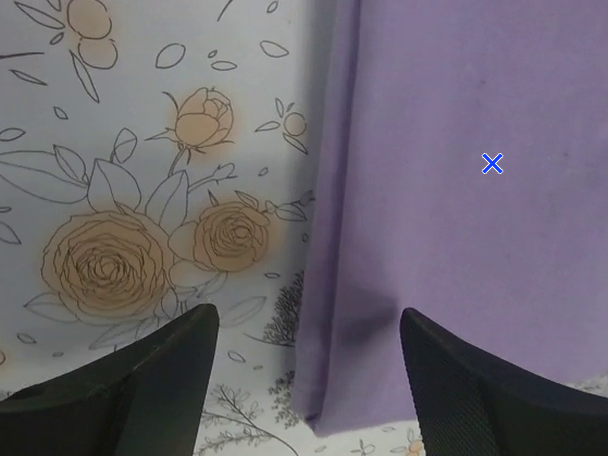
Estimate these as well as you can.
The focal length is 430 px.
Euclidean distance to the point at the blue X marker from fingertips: 9 centimeters
